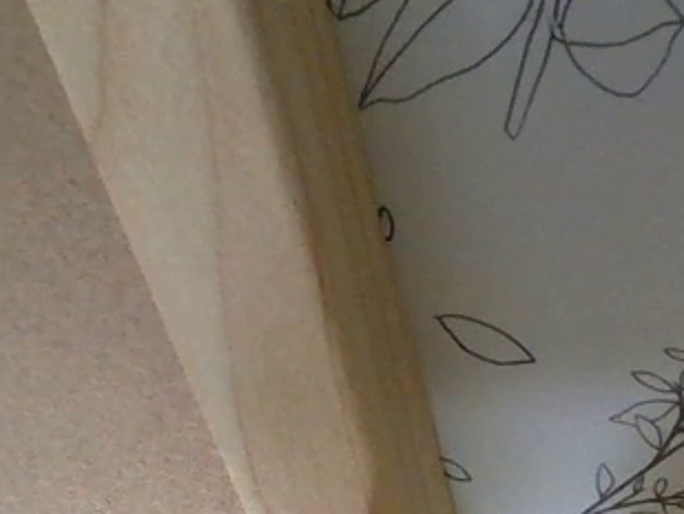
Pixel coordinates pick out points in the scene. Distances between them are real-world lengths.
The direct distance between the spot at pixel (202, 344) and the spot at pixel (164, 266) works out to 0.8 cm.
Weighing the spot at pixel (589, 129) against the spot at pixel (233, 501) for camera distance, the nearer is the spot at pixel (589, 129).
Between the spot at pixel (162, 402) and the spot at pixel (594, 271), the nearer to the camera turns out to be the spot at pixel (594, 271).
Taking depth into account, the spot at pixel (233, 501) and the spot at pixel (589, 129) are 6.0 cm apart.
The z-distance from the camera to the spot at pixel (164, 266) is 7.9 cm.
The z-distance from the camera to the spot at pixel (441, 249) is 7.9 cm.
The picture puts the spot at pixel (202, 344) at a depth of 8.2 cm.
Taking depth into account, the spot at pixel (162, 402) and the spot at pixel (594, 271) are 5.0 cm apart.
